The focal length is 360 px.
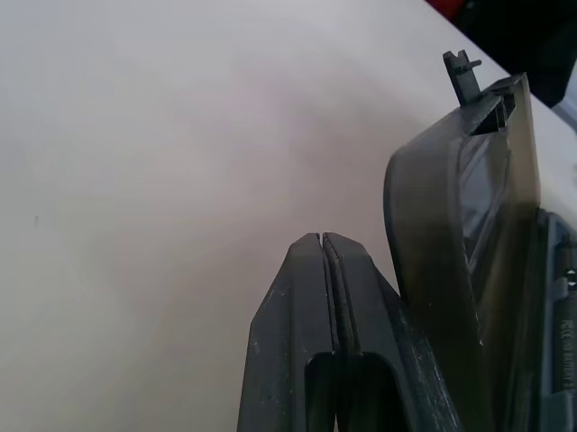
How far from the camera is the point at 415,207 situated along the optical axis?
0.243 ft

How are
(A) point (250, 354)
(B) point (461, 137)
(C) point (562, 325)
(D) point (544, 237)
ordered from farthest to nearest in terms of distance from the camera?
(D) point (544, 237) > (C) point (562, 325) > (B) point (461, 137) > (A) point (250, 354)

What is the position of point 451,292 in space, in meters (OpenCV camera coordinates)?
(0.034, 0.016, 0.074)

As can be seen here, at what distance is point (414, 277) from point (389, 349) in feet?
0.068

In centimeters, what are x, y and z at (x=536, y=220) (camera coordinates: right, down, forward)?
(14.4, 0.2, 20.4)

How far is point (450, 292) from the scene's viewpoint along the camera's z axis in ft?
0.242

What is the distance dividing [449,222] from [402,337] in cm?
2.5

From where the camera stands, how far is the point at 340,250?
0.078 meters

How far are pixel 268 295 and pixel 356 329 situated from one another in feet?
0.063

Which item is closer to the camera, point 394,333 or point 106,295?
point 394,333

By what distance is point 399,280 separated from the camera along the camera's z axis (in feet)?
0.252

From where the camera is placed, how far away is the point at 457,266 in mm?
72

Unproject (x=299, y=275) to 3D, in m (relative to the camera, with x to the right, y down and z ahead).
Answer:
(0.002, 0.012, 0.070)

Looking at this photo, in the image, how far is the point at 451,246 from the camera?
0.234ft

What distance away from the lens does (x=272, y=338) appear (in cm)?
6.2

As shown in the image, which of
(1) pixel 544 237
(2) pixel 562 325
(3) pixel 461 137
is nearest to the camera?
(3) pixel 461 137

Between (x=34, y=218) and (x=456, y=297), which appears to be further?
(x=34, y=218)

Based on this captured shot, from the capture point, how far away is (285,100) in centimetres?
19.7

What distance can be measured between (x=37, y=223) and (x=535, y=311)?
0.194 m

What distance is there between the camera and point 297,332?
0.060m

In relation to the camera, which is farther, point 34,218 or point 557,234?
point 557,234

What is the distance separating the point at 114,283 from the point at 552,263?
0.199 metres

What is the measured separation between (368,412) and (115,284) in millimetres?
76
